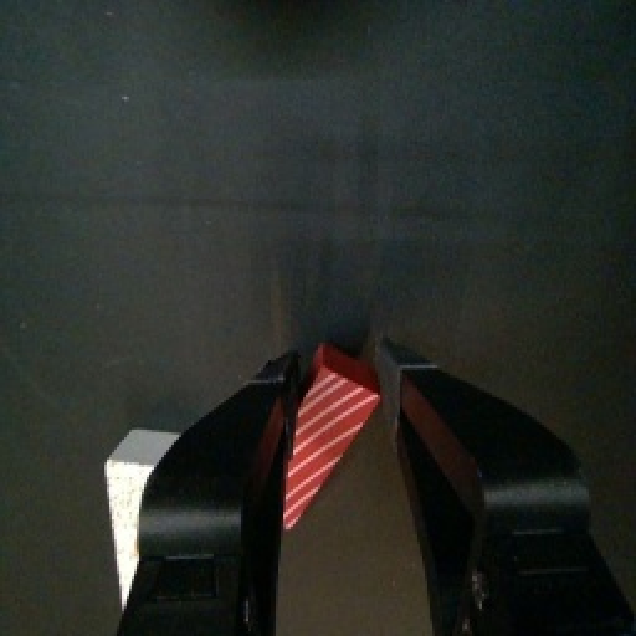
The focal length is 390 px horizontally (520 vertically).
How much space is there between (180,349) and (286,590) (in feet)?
0.353

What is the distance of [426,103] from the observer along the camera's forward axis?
138mm

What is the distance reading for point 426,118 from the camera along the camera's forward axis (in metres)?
0.139

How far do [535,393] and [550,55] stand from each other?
0.092 meters

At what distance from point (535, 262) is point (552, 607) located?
104 mm

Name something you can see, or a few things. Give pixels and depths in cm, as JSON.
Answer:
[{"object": "salmon", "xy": [329, 443], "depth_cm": 14.7}]

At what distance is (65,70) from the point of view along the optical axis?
0.157 metres

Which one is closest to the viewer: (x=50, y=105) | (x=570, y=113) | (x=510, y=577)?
(x=510, y=577)

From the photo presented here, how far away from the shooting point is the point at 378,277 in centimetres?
15.6

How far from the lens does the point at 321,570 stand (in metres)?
0.195

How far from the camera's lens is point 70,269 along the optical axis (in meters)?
0.181

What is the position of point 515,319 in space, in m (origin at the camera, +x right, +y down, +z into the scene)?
(0.075, 0.001, 0.150)

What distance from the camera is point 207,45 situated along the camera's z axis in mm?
146

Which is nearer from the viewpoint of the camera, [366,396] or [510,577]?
[510,577]

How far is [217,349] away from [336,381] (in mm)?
66

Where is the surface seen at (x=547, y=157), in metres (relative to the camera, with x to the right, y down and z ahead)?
(0.079, -0.041, 0.134)

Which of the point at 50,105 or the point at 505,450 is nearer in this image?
the point at 505,450

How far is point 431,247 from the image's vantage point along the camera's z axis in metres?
0.150
